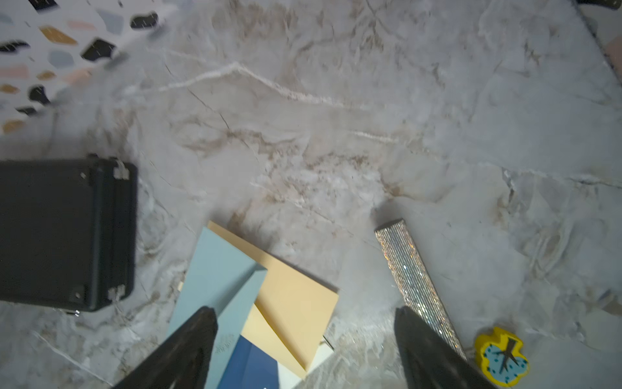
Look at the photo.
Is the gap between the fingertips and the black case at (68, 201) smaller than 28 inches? yes
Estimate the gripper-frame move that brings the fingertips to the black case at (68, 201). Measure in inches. left 13.6, down 2.5, forward 8.3
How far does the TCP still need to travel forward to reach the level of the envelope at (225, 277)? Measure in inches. 6.3
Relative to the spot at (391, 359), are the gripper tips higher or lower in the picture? higher
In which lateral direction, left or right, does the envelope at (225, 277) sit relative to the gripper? left
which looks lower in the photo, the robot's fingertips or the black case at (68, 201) the robot's fingertips
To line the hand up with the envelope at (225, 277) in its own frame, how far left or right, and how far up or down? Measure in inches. left 4.5, down 5.7
